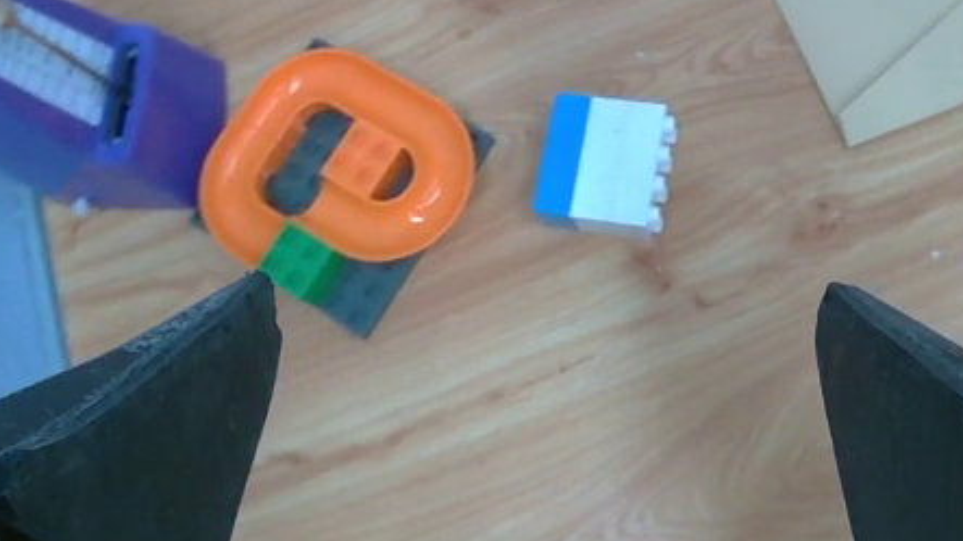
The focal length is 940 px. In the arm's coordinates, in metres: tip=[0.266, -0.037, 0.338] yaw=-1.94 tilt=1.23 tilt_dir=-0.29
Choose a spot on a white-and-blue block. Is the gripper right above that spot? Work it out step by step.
White-and-blue block: at (605, 161)
Where the gripper would land: (690, 445)
Offset right in the image ≈ -0.035 m
Offset up in the image ≈ 0.134 m
Image right, in the arm's axes = (cos(yaw), sin(yaw)) = (cos(-1.94), sin(-1.94)) = (-0.361, -0.933)
Image up, in the arm's axes = (-sin(yaw), cos(yaw)) = (0.933, -0.361)
Move = offset right × image right + offset up × image up = -0.035 × (-0.361, -0.933) + 0.134 × (0.933, -0.361) = (0.138, -0.016) m
New position = tip + move = (0.266, -0.037) + (0.138, -0.016) = (0.404, -0.053) m
Length of the move = √(0.138² + (-0.016)²) = 0.139 m
Lined up (within 0.02 m)? 0.139 ≥ 0.02, so no
